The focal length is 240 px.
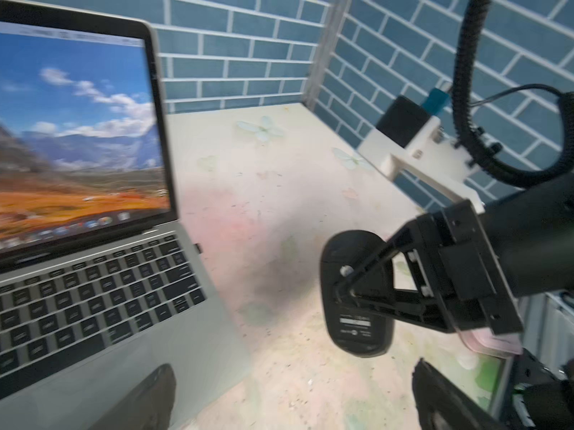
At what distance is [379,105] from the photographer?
0.638m

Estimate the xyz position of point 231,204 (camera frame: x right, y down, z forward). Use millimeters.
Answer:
(-91, -14, 398)

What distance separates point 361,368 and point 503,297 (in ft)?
0.759

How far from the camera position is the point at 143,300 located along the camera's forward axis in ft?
0.859

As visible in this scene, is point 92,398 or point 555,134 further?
point 555,134

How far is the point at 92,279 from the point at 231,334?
15.9 centimetres

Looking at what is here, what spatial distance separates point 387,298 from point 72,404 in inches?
10.42

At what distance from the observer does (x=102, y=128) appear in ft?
0.724

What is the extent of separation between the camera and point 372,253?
165 mm

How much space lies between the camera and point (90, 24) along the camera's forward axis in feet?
0.600

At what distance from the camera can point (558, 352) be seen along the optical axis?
15.96 inches

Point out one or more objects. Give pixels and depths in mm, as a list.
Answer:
- black mouse (359, 334): 181 mm

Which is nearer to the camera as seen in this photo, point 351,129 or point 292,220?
point 292,220

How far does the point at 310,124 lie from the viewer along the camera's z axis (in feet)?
2.210

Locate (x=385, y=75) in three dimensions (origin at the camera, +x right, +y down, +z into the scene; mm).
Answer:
(243, -318, 605)

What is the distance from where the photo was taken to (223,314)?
0.925 ft

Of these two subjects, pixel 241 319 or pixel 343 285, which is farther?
pixel 241 319

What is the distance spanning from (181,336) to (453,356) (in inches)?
15.01
